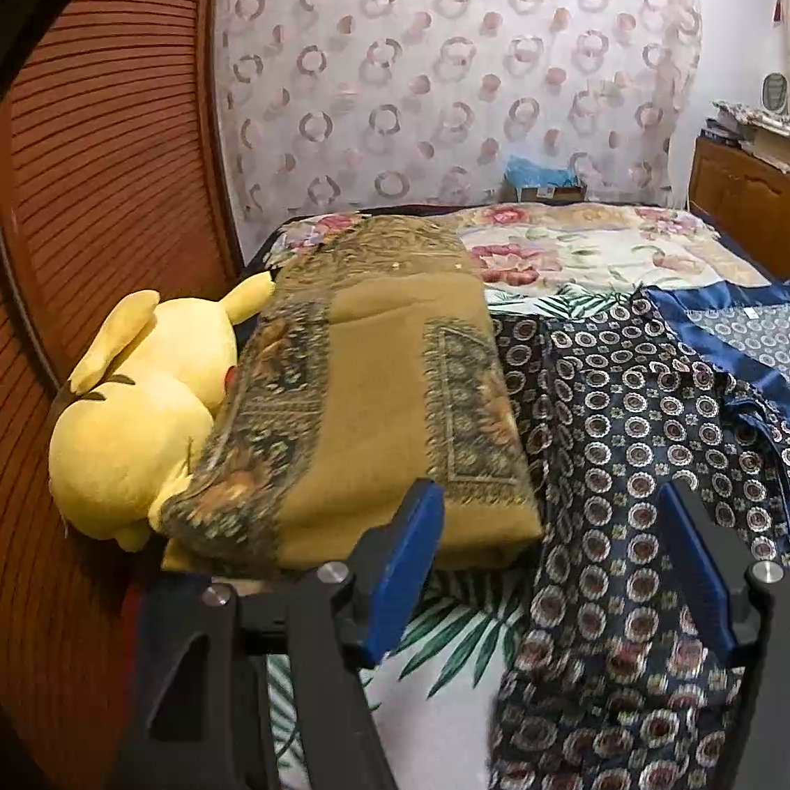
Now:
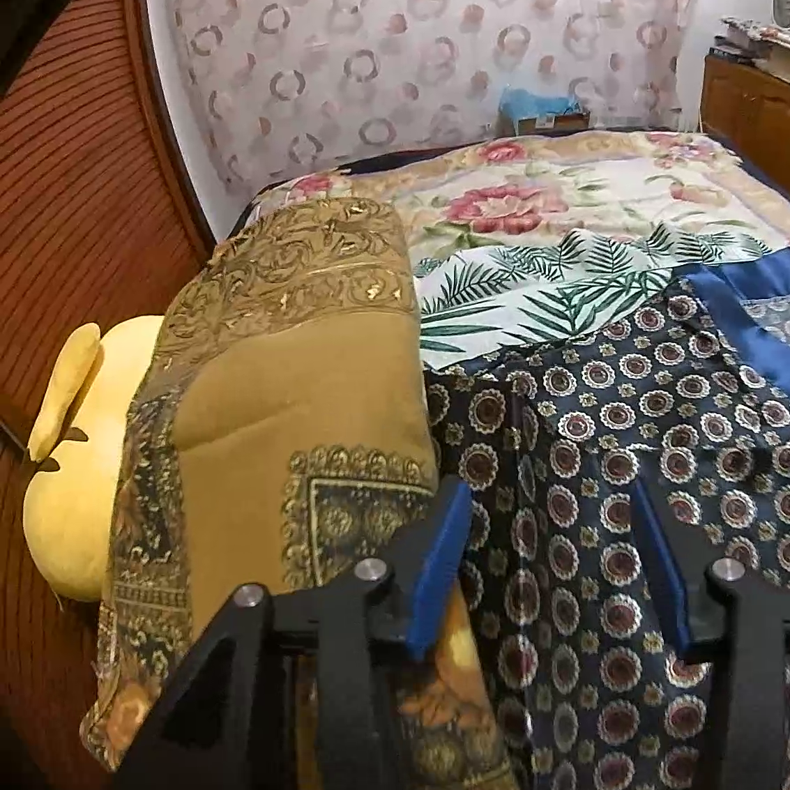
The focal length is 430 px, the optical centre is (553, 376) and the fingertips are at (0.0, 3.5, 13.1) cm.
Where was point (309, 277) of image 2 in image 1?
[412, 256]
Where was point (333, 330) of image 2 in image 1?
[440, 277]
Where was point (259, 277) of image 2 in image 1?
[371, 253]
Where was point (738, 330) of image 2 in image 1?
[678, 323]
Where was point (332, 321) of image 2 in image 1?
[436, 274]
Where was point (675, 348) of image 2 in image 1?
[636, 329]
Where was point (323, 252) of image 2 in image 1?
[416, 245]
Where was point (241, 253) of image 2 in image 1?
[351, 239]
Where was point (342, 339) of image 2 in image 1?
[447, 281]
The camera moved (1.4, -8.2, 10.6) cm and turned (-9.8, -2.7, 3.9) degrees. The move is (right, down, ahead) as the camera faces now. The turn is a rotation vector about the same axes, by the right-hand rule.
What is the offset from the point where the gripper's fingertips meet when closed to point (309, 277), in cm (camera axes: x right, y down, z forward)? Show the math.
In image 1: (412, 256)
Lens distortion: too large to triangulate
Depth ≈ 16.4 cm
Right of the camera ≈ -10.8 cm
Down from the camera ≈ -4.3 cm
Offset = (right, down, depth) − fingertips = (-10.8, -4.3, 16.4) − (0.0, 3.5, 13.1) = (-10.8, -7.8, 3.3) cm
Would closing now pinch that exact spot? no
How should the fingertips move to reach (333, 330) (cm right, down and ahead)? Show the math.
In image 1: (440, 277)
Lens distortion: large, but it mostly cancels out here
With the camera's turn undone = (440, 277) rotated by (9.8, 2.7, -3.9) degrees = (447, 205)
Shift in y = 205 − 330 = -125 px
Pixels from centre = 205 − 376 = -171 px
Depth = (focal length × move down − pixels from centre × move ahead) / shift = (430 × (-8.2) − (-171) × 10.6) / (-125) = (-3526 − (-1812.6)) / (-125) = -1713.4 / (-125) = 13.7 cm
Right of the camera ≈ -7.7 cm
Down from the camera ≈ -1.6 cm
Offset = (right, down, depth) − fingertips = (-7.7, -1.6, 13.7) − (0.0, 3.5, 13.1) = (-7.7, -5.1, 0.6) cm
Would closing now pinch that exact spot? no
